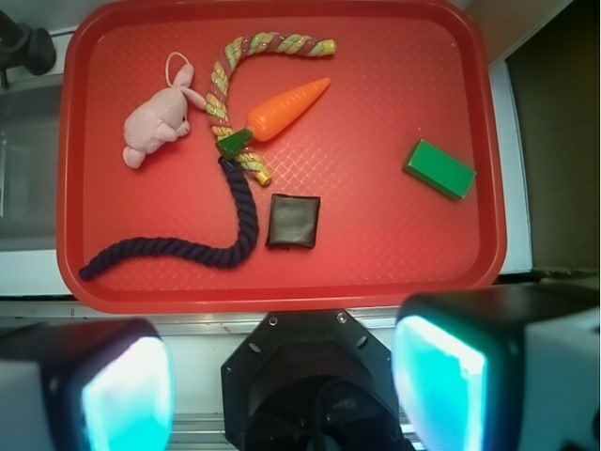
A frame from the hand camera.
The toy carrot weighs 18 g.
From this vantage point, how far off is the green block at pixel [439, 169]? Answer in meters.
0.299
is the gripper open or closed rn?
The gripper is open.
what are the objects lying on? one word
Tray
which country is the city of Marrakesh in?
Morocco
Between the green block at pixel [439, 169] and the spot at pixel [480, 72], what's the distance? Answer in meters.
0.115
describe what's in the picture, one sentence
A wide-open gripper is above a red tray holding a pink plush rabbit, a toy carrot, two pieces of rope, a green block and a dark square item.
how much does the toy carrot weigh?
18 g
